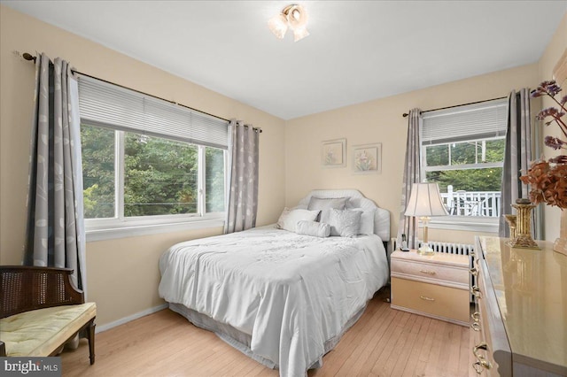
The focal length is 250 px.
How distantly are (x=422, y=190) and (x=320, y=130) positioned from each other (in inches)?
73.6

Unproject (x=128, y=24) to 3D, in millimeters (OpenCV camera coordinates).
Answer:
(-1217, -1287, 1954)

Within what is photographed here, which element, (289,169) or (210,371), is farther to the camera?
(289,169)

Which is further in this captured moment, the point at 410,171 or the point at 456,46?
the point at 410,171

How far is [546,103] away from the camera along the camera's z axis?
2.23 meters

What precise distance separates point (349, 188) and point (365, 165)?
40cm

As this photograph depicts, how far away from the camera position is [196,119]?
3033mm

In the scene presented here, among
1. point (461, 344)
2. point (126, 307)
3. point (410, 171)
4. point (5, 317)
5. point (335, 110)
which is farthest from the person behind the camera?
point (335, 110)

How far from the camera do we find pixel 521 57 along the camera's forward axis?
7.76ft

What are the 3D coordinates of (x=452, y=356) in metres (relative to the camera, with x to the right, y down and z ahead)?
(1.26, 1.25, 1.86)

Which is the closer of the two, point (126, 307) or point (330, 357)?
point (330, 357)

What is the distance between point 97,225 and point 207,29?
1948mm

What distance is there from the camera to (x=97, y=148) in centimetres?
229

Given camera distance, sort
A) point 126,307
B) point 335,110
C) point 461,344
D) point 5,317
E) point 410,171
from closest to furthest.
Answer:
point 5,317 < point 461,344 < point 126,307 < point 410,171 < point 335,110

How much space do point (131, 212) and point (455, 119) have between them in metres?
3.70

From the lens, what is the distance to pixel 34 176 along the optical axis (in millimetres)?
1825

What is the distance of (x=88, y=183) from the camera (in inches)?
88.2

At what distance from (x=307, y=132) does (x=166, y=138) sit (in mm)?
2217

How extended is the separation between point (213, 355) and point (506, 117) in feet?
11.5

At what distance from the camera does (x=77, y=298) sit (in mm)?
1749

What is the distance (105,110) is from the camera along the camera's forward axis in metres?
2.28

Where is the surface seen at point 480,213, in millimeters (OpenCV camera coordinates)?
(2207, 283, 2795)

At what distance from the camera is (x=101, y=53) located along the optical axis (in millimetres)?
2236
